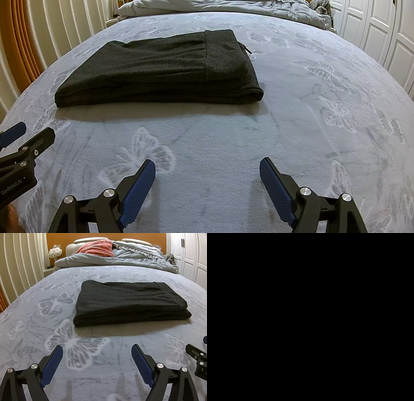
The straight-line distance between the bed near x=19, y=340 and the pants near x=128, y=303 is 26 cm.
The distance separating the spot at pixel x=89, y=250 and the spot at pixel x=146, y=255 is roughly 81 cm.
In this image, the depth of the bed near x=19, y=340 is roughly 15 cm.
In this image, the depth of the spot at pixel x=86, y=384 is roughly 10 cm.
Between the pants near x=128, y=303 and the spot at pixel x=89, y=250, the one closer to the camera is the pants near x=128, y=303.
From the lens, the spot at pixel x=154, y=337 is about 16 cm away.
Out of the spot at pixel x=166, y=288 and the spot at pixel x=146, y=255, the one further from the camera is the spot at pixel x=146, y=255.
Relative to the camera, the spot at pixel x=37, y=330 sits at a depth of 18 cm.
